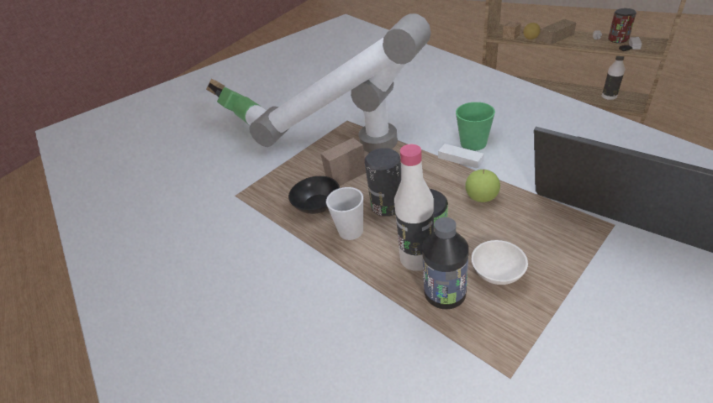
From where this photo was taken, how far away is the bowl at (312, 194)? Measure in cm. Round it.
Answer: 93
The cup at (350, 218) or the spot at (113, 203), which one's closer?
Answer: cup at (350, 218)
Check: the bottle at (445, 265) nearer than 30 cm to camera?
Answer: Nope
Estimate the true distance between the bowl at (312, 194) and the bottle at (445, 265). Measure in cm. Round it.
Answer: 40
